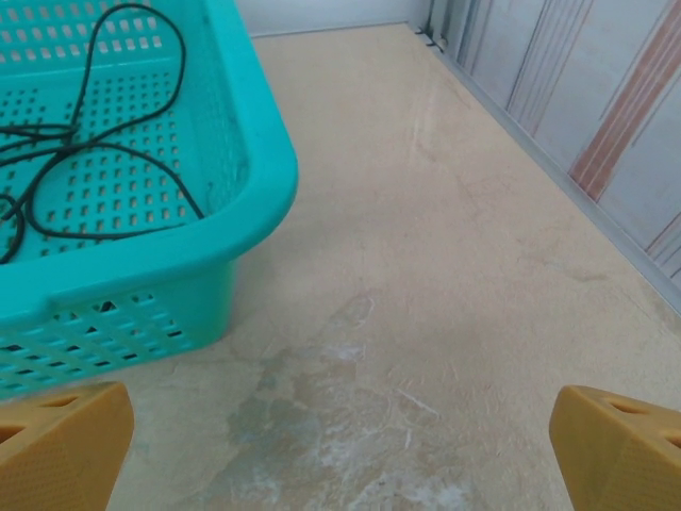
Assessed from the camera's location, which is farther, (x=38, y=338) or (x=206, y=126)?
(x=206, y=126)

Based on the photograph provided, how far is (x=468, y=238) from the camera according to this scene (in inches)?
9.63

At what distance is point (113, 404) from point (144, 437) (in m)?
0.096

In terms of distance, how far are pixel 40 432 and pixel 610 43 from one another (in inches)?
14.96

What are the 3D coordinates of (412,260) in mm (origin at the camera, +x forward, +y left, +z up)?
(233, -41, -4)

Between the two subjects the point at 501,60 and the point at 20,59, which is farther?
the point at 501,60

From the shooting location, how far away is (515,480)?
16.3 cm

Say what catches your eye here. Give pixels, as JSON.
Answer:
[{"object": "black cables", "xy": [96, 138]}]

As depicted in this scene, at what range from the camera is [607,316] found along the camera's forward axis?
0.698ft

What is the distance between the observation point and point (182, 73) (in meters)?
0.326

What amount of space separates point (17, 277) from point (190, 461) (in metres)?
0.107

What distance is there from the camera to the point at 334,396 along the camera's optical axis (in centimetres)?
18.2

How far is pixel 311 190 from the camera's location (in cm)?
26.6

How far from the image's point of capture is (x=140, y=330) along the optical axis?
0.151 m

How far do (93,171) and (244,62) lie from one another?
0.547 feet

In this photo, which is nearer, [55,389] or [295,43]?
[55,389]

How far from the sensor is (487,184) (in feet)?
0.908

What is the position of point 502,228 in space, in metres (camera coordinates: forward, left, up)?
(0.251, -0.099, 0.015)
